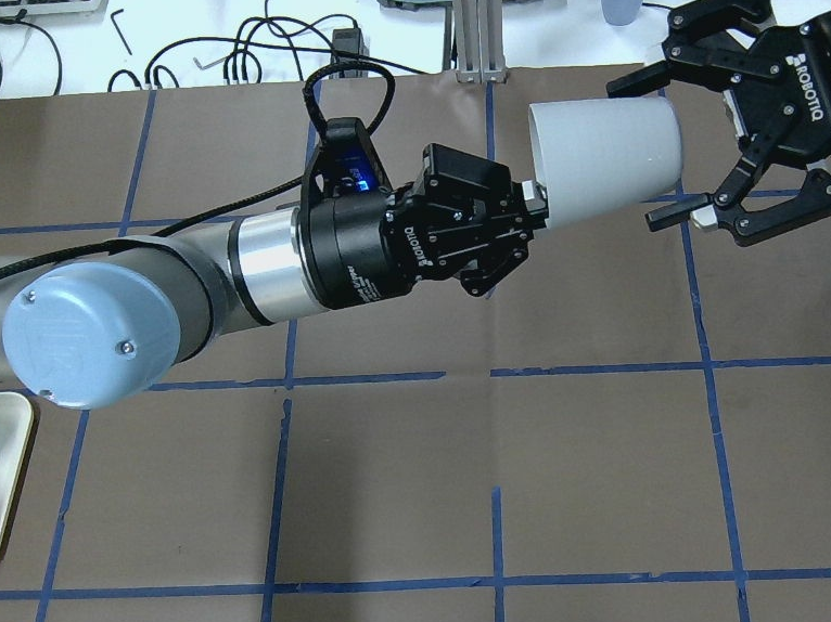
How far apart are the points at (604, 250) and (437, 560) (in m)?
0.432
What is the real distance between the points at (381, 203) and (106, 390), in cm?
19.9
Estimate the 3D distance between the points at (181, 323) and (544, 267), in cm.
57.0
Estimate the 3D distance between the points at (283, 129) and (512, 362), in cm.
47.3
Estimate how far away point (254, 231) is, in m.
0.501
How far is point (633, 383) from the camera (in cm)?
86.8
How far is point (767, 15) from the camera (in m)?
0.439
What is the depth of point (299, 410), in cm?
87.7
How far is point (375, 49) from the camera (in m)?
1.218
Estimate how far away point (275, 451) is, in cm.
86.1
